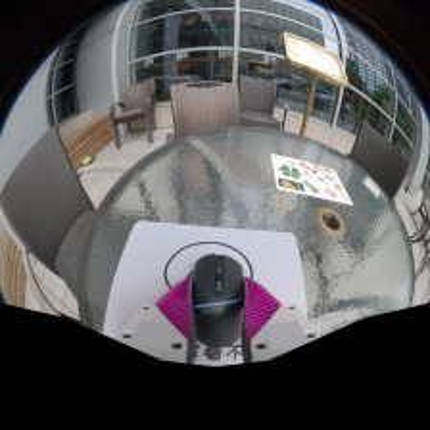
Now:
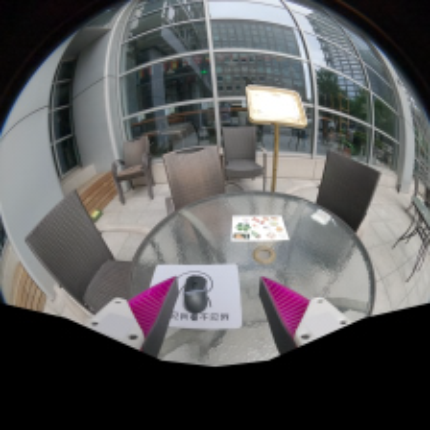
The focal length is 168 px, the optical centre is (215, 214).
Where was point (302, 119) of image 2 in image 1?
[342, 78]
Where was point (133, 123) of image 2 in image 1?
[139, 68]
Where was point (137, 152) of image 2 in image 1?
[140, 95]
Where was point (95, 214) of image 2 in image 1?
[86, 160]
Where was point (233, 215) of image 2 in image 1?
[271, 154]
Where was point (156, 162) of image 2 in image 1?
[160, 106]
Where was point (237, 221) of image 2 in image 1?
[279, 163]
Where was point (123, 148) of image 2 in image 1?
[125, 91]
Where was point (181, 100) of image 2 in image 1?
[196, 47]
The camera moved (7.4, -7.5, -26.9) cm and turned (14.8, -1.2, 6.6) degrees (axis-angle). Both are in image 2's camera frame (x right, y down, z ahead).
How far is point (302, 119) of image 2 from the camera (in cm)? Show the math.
Same point in image 1: (342, 78)
Lens distortion: too large to triangulate
Depth by eye ≈ 92.7 cm
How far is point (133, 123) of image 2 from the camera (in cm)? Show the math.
Same point in image 1: (139, 68)
Lens distortion: too large to triangulate
Depth by eye ≈ 273.1 cm
